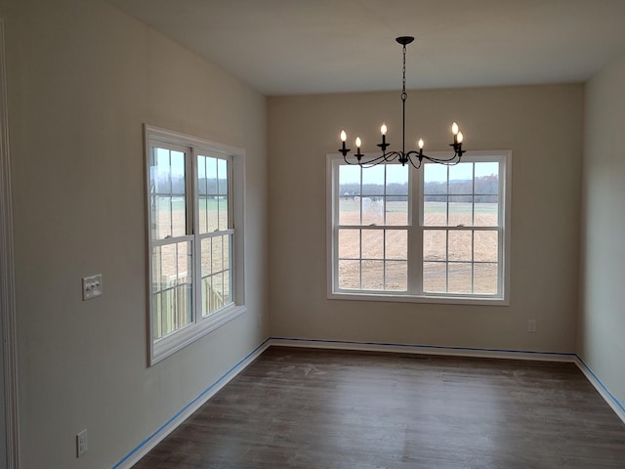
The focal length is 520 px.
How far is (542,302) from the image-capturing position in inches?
197

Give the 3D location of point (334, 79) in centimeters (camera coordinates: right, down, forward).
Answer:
(20, -139, 465)

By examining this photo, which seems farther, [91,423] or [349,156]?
[349,156]

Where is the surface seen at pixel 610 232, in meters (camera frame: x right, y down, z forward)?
(2.35, -0.02, 4.07)

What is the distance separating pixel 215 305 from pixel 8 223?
7.99 feet

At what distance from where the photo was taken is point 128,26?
3.03 metres

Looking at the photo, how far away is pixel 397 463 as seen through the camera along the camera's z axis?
3072 mm

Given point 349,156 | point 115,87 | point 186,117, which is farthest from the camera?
point 349,156

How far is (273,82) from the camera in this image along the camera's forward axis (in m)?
4.76

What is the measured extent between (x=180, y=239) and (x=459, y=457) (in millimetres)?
2354

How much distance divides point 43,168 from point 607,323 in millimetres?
4121

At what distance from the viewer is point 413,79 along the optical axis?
183 inches

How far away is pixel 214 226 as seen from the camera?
173 inches

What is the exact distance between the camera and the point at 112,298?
292 centimetres

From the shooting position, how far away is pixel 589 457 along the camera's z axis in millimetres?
3139

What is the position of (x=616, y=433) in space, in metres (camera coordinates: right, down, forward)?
(2.04, 1.33, 3.46)

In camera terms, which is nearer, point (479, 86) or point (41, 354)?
point (41, 354)

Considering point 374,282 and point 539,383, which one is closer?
point 539,383

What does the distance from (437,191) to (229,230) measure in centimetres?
211

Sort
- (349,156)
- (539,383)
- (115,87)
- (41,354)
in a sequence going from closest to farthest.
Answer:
1. (41,354)
2. (115,87)
3. (539,383)
4. (349,156)

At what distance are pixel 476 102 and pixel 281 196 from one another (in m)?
2.16

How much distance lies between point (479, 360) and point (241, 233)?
2.61 meters

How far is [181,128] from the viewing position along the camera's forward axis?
11.9 feet
